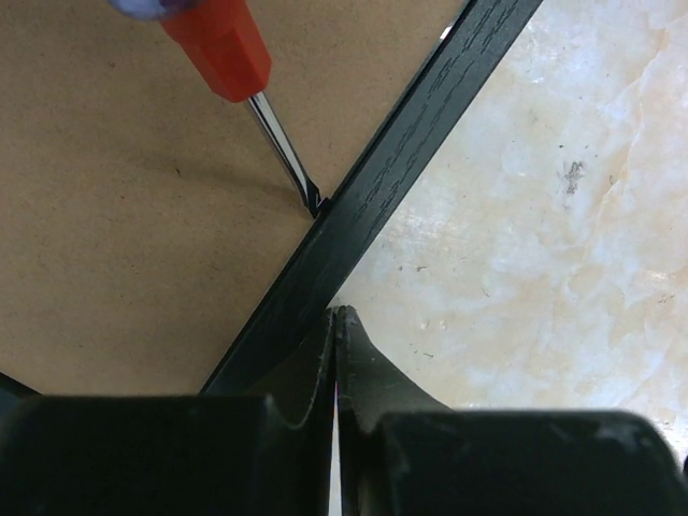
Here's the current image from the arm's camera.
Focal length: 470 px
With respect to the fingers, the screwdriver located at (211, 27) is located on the left.
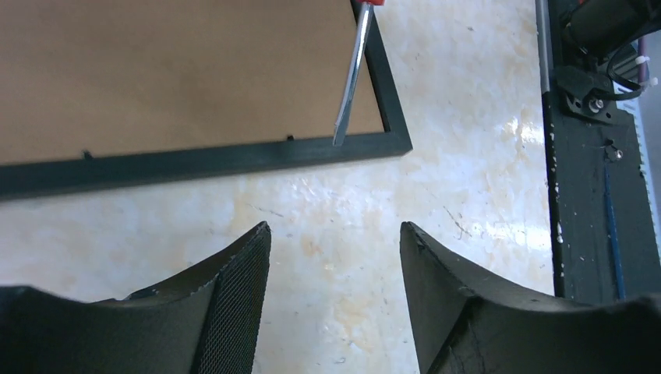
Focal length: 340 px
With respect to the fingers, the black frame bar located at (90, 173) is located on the left.
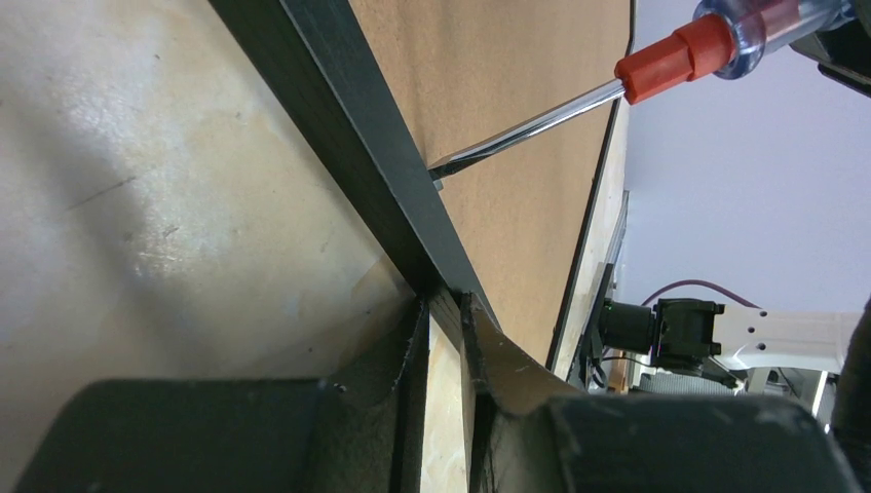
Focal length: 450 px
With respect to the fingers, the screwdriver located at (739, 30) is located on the right.
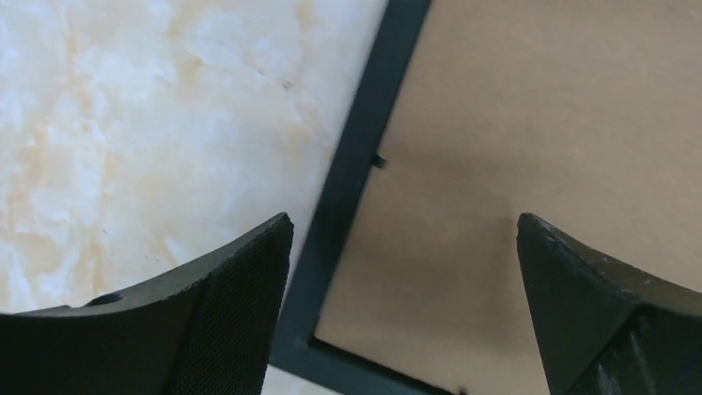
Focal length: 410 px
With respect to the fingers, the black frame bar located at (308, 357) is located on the left.
